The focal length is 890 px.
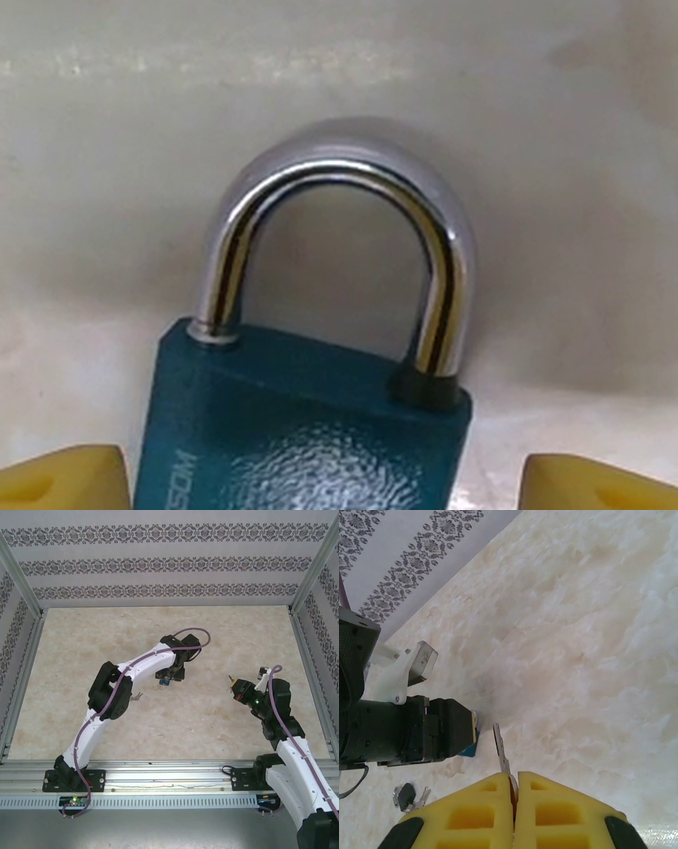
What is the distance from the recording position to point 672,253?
104 mm

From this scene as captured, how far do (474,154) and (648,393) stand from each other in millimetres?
36

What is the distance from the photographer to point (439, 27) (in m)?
0.100

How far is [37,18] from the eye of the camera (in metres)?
0.107

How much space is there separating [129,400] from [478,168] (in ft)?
0.184

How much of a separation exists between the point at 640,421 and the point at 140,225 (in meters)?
0.066

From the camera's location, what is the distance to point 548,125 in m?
0.101

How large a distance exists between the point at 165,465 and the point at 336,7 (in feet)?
0.189

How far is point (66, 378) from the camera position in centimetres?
12.1

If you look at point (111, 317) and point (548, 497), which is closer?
point (548, 497)

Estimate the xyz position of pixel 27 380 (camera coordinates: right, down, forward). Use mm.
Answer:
(-43, 17, 123)

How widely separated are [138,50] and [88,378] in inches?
1.77

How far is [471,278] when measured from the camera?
0.344 feet

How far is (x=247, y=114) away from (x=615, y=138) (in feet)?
0.142

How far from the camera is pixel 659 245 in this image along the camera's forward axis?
0.104 m

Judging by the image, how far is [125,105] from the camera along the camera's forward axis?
108 millimetres

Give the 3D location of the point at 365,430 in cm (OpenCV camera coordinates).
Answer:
(0.3, 2.0, 10.3)

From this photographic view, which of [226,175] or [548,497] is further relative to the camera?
[226,175]

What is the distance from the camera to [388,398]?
106 millimetres

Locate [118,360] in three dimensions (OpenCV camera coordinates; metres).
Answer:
(-0.029, 0.014, 0.119)
